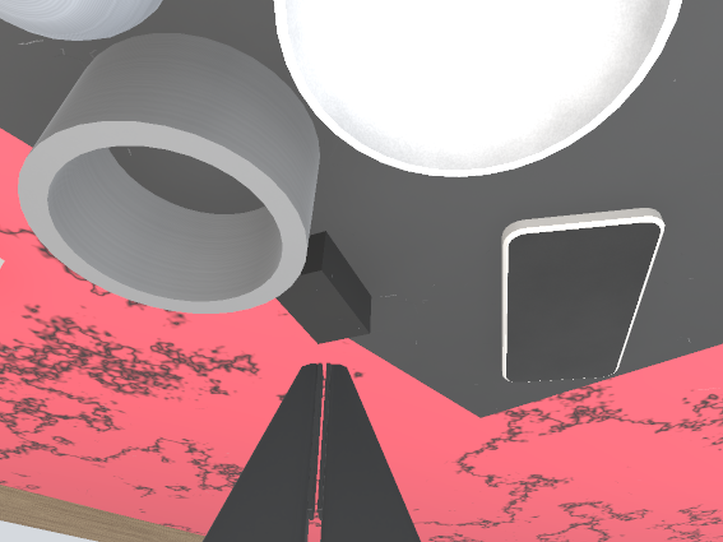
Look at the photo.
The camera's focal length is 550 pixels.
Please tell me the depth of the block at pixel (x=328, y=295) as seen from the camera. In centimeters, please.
25.2 centimetres
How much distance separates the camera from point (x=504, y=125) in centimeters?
18.6 centimetres
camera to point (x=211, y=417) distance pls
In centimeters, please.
42.1 centimetres
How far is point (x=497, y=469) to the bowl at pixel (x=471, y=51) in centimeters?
40.6 centimetres
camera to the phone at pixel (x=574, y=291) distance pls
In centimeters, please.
26.6 centimetres
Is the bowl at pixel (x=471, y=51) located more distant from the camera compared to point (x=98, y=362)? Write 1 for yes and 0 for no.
0
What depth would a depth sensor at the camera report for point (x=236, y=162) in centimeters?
16.1 centimetres
